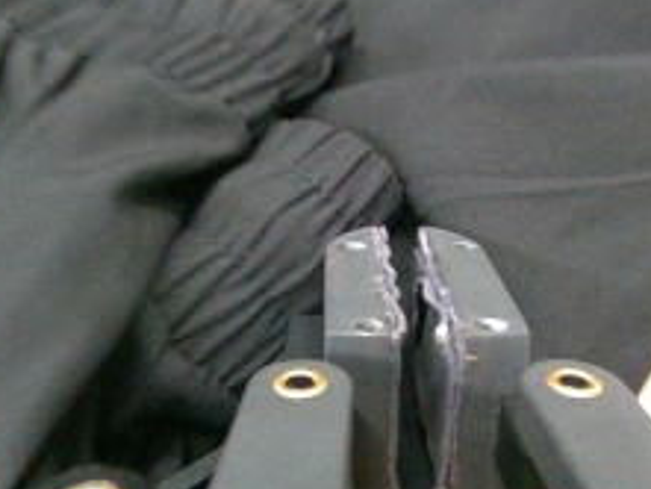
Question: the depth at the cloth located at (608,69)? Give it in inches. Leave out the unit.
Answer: 6

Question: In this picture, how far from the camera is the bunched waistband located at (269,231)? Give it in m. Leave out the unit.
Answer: 0.11

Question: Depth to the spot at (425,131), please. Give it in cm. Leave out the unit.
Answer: 15

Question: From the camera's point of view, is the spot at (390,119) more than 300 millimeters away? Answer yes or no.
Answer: No

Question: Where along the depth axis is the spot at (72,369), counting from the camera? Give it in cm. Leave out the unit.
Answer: 10

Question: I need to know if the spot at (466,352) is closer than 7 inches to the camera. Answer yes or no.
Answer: Yes

